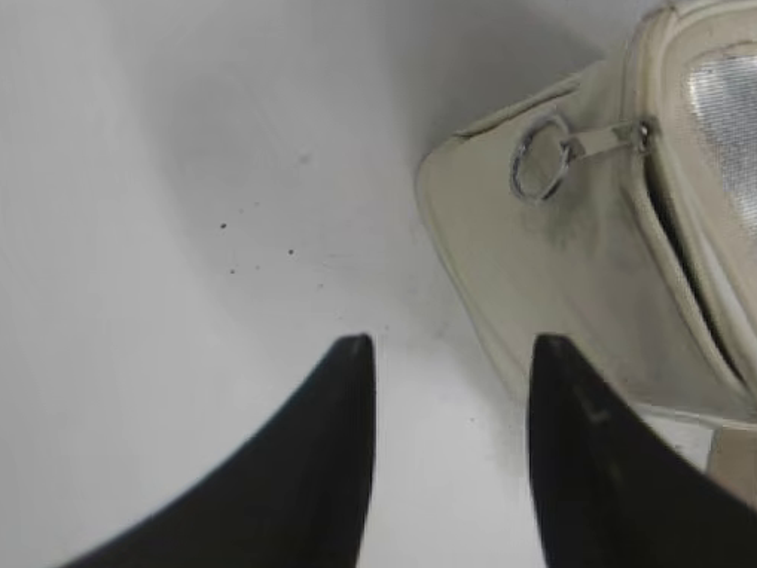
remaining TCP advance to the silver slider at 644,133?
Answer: 0.090 m
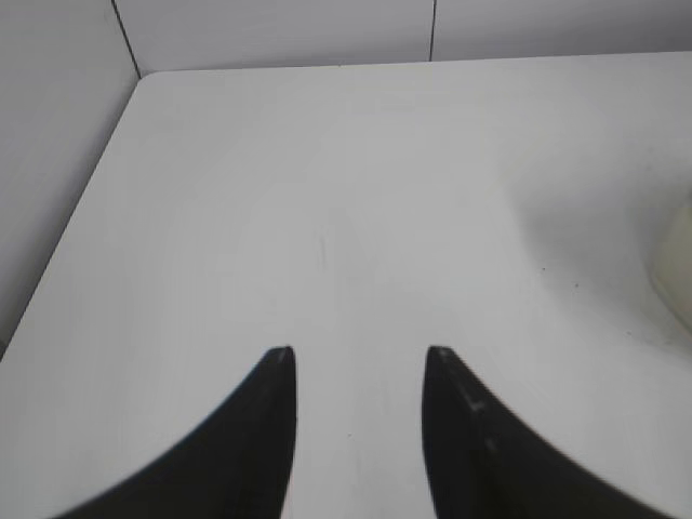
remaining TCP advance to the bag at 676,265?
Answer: 0.267 m
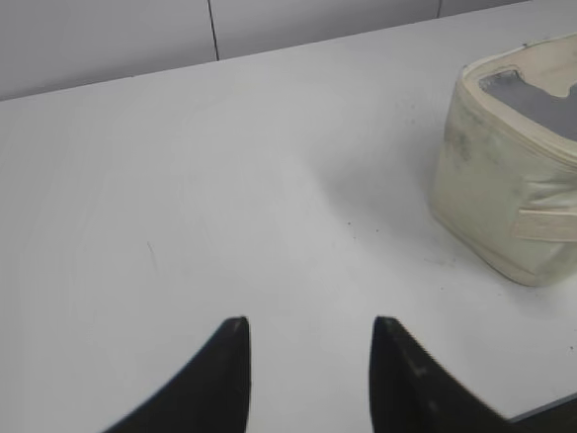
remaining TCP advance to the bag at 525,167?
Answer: 0.235 m
